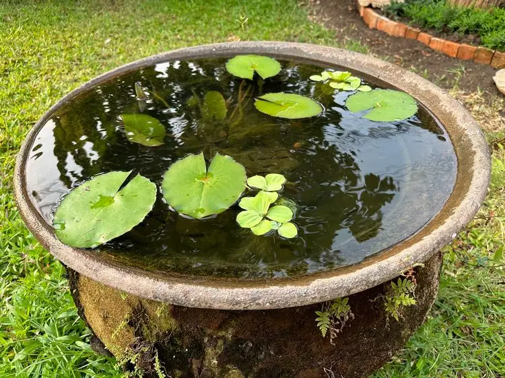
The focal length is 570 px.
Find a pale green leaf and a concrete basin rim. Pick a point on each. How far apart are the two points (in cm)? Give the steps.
Pale green leaf: pixel (103, 209), depth ~ 93.0 cm
Concrete basin rim: pixel (310, 284), depth ~ 80.8 cm
Difference in the image plane ~ 34.0 cm
Depth difference = 93.0 - 80.8 = 12.2 cm
Distance = sqrt(difference in the image plane**2 + depth difference**2) = sqrt(34.0**2 + 12.2**2) = 36.1 cm
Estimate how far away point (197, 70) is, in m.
1.393
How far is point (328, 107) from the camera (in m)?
1.246
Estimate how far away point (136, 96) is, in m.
1.273
